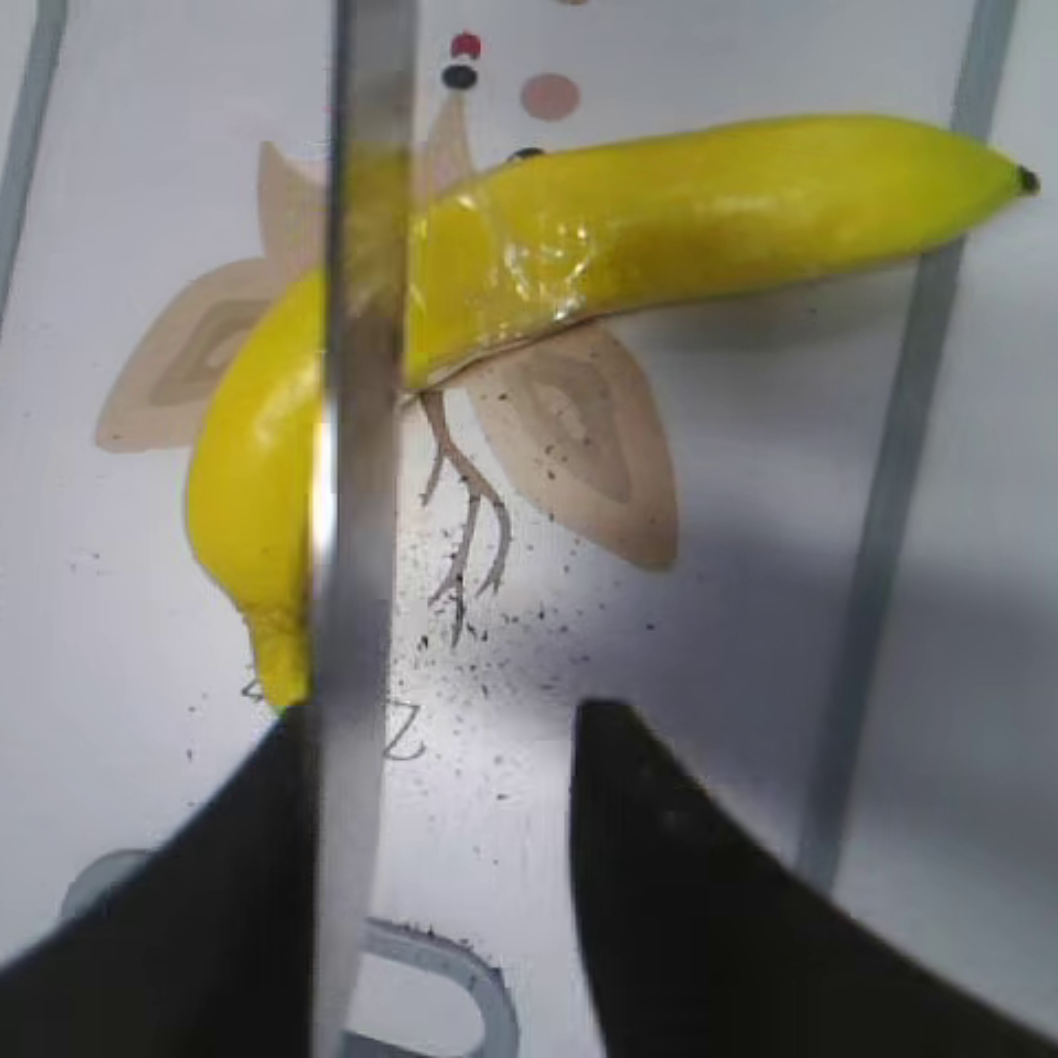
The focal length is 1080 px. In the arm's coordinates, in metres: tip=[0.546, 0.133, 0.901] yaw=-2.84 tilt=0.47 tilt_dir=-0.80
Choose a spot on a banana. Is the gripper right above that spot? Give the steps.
Banana: pixel (552, 241)
Where the gripper would land: (572, 674)
Offset right in the picture ≈ -0.001 m
Offset up in the picture ≈ 0.088 m
Picture right, in the arm's axes = (cos(yaw), sin(yaw)) = (cos(-2.84), sin(-2.84)) = (-0.955, -0.297)
Picture up, in the arm's axes = (-sin(yaw), cos(yaw)) = (0.297, -0.955)
Move = offset right · picture right + offset up · picture up = -0.001 · (-0.955, -0.297) + 0.088 · (0.297, -0.955) = (0.027, -0.084) m
New position = tip + move = (0.546, 0.133) + (0.027, -0.084) = (0.573, 0.049) m
Length of the move = √(0.027² + (-0.084)²) = 0.088 m
Lined up (within 0.02 m)? 0.088 ≥ 0.02, so no
